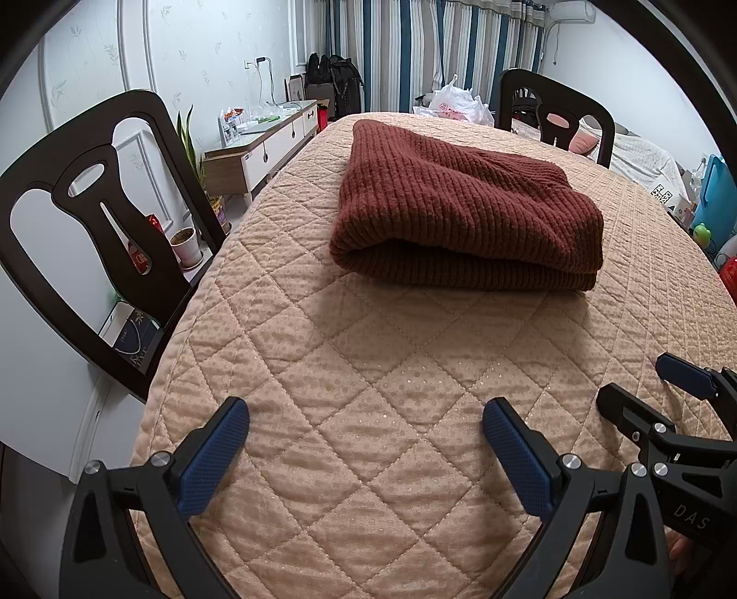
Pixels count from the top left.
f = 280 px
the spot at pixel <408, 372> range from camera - 127 mm
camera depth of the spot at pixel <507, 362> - 129 mm
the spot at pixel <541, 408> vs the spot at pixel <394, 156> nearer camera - the spot at pixel <541, 408>
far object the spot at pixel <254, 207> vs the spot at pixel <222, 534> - the spot at pixel <254, 207>
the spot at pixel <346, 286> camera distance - 157 mm
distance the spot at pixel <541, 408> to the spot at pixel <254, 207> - 244 mm
